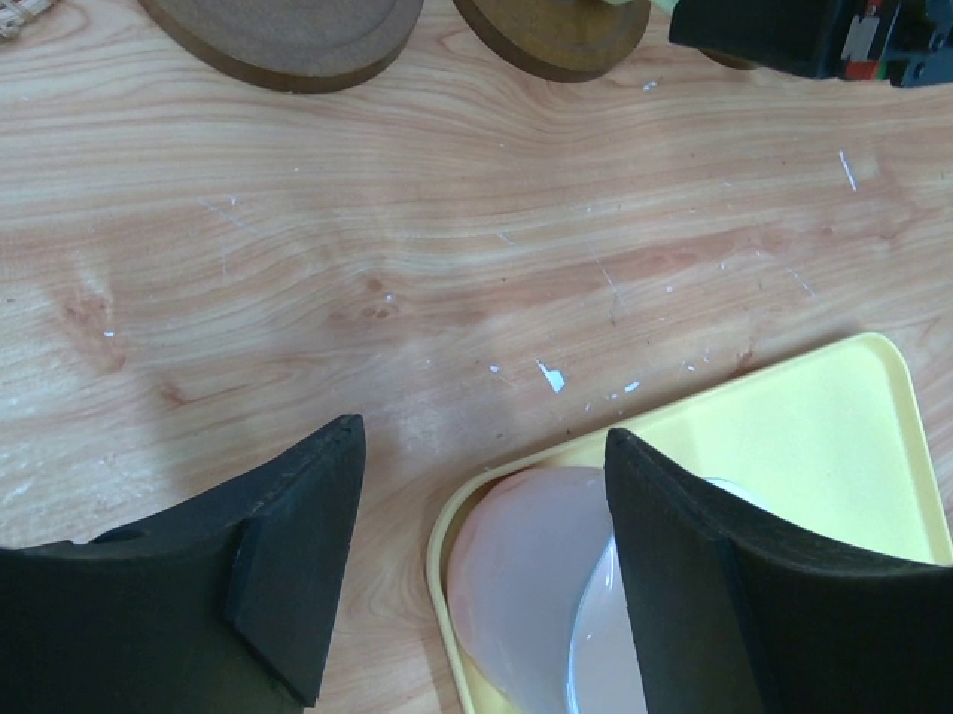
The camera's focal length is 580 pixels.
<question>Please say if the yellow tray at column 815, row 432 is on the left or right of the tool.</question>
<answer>right</answer>
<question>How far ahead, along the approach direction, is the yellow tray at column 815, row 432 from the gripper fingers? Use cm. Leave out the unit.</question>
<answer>9.5</answer>
